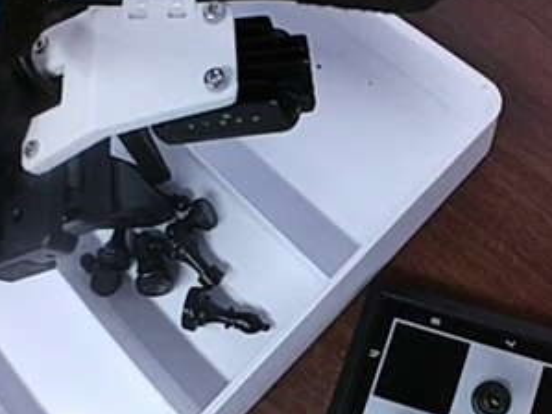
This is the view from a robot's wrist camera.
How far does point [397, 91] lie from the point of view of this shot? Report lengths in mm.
Roughly 294 mm.

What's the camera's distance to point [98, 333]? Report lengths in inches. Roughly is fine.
Roughly 11 in.

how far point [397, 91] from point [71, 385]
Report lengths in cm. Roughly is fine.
Roughly 21 cm.

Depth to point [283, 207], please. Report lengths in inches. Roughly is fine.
Roughly 11 in.

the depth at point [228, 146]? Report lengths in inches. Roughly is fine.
Roughly 12 in.

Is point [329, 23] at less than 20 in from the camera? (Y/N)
Y.

